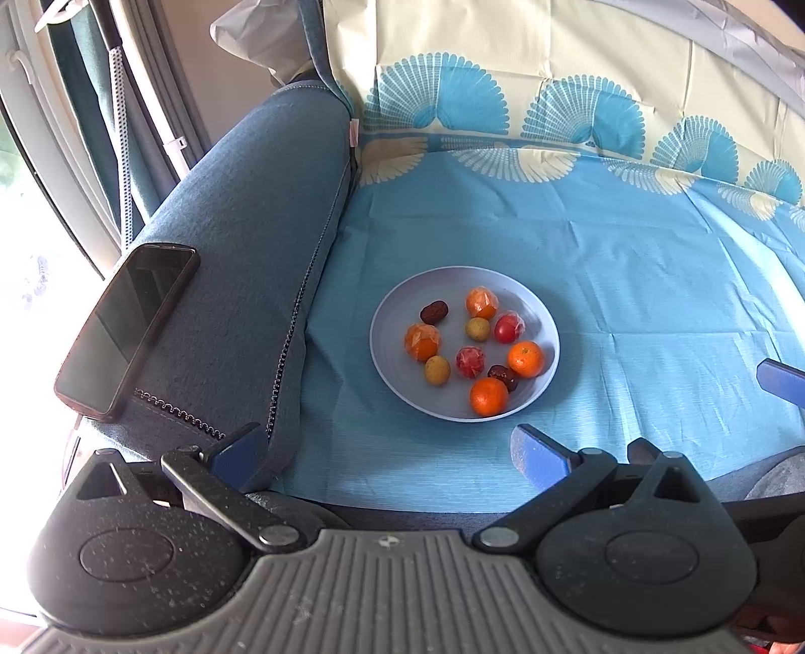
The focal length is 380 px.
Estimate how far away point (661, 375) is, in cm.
35.1
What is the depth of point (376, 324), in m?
0.398
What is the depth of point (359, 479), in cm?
32.3
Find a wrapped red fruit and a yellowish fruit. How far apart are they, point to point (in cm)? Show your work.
Wrapped red fruit: pixel (471, 362), depth ~ 35.9 cm
Yellowish fruit: pixel (437, 370), depth ~ 36.1 cm
Difference in the image plane ~ 3.4 cm
Depth difference = 36.1 - 35.9 = 0.2 cm
Straight-line distance = sqrt(difference in the image plane**2 + depth difference**2) = sqrt(3.4**2 + 0.2**2) = 3.4 cm
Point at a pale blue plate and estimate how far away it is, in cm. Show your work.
Position in the image: (398, 307)
Opposite edges: (369, 344), (559, 344)
Apparent size = 559 - 369 = 190 px
Real size ~ 20.0 cm
Distance from the camera = focal length * real size / apparent size = 380 * 20.0 / 190 = 40.0 cm
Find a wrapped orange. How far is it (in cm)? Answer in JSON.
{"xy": [481, 302], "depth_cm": 39.9}
